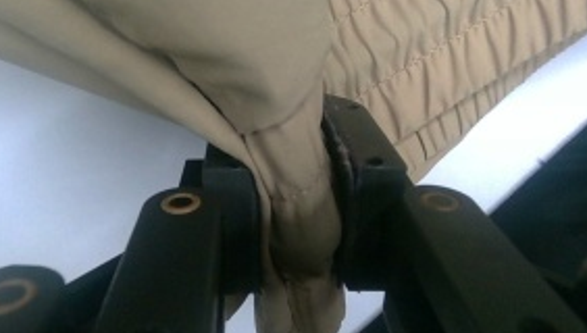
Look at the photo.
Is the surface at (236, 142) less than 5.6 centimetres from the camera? No.
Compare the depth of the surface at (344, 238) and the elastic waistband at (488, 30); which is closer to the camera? The surface at (344, 238).
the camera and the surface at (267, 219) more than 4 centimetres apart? Yes.
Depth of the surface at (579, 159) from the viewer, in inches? Approx. 10.9 inches.
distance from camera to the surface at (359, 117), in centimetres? Approx. 10.3 centimetres.
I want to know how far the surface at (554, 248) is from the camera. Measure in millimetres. Approx. 268 millimetres.
